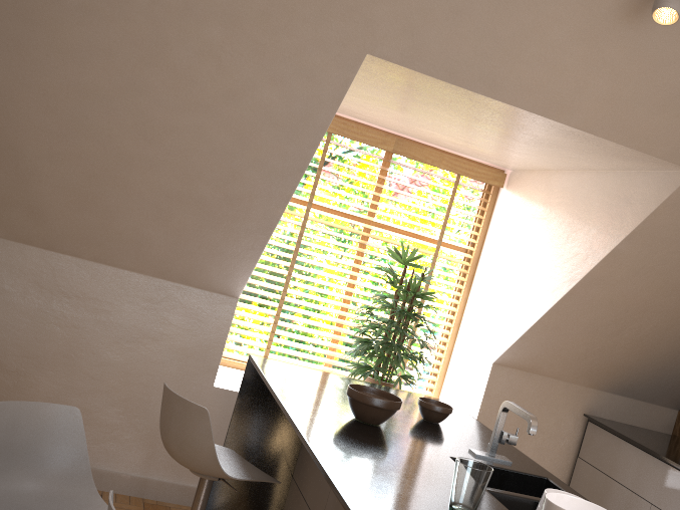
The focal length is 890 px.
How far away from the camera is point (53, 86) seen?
3.46 m

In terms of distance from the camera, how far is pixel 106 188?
3919 millimetres

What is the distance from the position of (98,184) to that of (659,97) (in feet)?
7.67

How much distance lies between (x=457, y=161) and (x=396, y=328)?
1116 mm

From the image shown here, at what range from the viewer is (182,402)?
120 inches

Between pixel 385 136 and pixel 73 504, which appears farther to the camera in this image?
pixel 385 136

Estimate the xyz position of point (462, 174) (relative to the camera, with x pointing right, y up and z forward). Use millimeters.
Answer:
(739, 486, 5302)

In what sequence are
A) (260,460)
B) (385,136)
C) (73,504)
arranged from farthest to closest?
1. (385,136)
2. (260,460)
3. (73,504)

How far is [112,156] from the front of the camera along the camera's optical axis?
12.3 feet

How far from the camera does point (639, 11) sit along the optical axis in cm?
296

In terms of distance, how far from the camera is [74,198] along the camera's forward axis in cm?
399

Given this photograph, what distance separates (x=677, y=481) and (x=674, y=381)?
2.99 ft

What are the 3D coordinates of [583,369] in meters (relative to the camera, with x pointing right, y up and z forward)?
(1.36, -0.64, 4.88)

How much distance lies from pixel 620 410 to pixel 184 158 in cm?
297

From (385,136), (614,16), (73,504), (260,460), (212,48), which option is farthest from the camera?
(385,136)

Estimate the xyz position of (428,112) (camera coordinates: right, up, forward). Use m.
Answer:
(0.41, 0.66, 4.11)

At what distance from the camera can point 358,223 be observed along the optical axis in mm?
5230

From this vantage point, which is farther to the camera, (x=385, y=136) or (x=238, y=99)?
(x=385, y=136)

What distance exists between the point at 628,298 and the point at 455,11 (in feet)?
6.41

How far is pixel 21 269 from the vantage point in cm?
430

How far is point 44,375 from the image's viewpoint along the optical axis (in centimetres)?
437

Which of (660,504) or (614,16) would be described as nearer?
(614,16)

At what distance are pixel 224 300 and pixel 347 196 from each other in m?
1.07
